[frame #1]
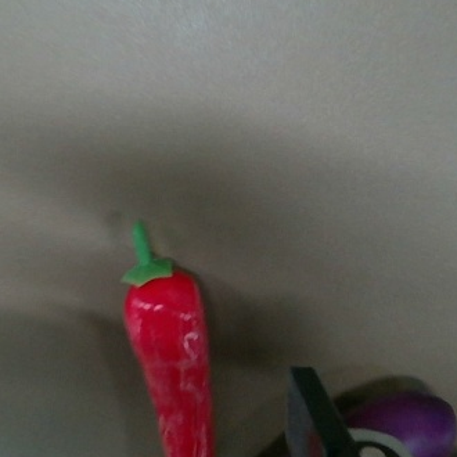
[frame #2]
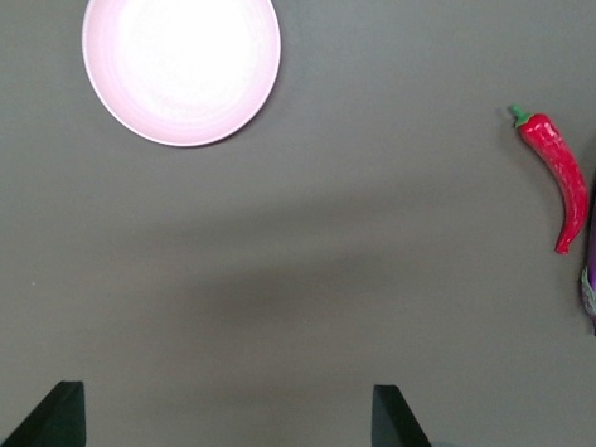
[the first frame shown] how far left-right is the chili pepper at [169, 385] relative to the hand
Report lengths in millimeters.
10mm to the right
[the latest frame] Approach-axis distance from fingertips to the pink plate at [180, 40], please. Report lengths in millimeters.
352mm
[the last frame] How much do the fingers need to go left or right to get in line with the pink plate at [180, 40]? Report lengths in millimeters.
72mm to the left
